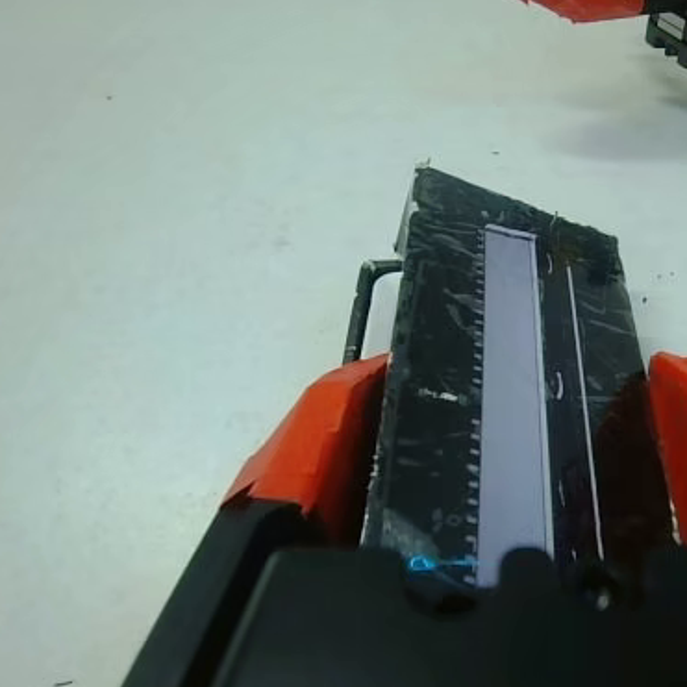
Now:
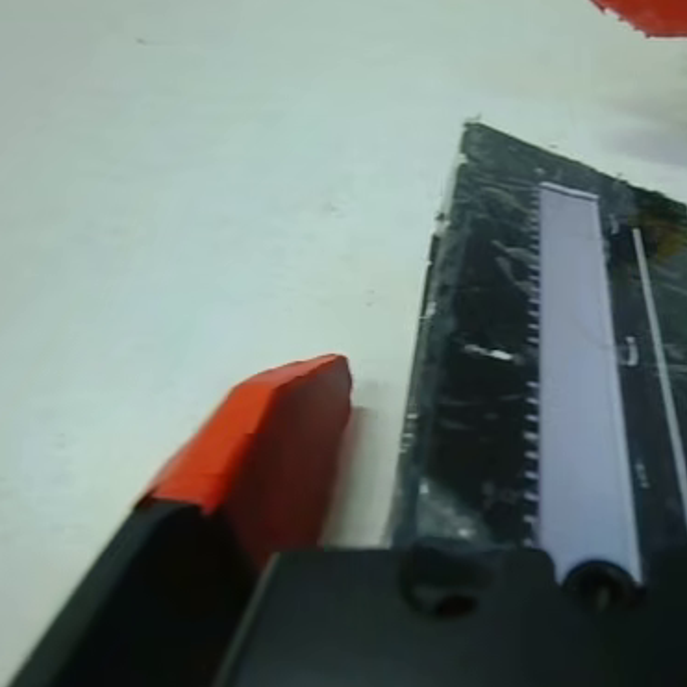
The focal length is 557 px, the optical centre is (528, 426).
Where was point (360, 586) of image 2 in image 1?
on the gripper
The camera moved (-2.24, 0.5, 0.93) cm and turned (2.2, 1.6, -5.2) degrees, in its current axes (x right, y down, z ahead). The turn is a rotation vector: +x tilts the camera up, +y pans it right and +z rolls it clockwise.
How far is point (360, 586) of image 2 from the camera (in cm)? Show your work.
Match in image 1: it moves with the camera, so can't triangulate
Estimated depth ≈ 5.7 cm
